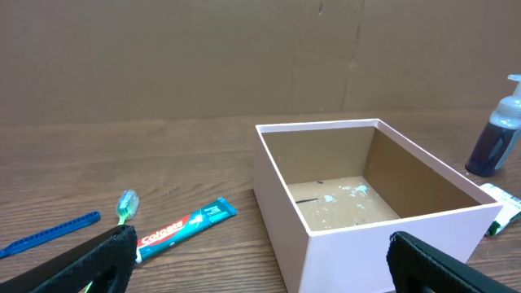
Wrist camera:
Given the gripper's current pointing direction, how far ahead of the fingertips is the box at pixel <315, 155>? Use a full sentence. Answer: The along-axis distance from the fingertips to the box at pixel <315, 155> works out to 27.5 centimeters.
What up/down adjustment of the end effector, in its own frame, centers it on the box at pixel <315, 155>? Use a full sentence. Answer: For the arm to point straight at the box at pixel <315, 155>, its up/down shift in the end effector's frame is 11.0 centimeters down.
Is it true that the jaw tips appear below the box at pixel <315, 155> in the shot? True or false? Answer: True.
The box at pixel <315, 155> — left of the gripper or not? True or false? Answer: False.
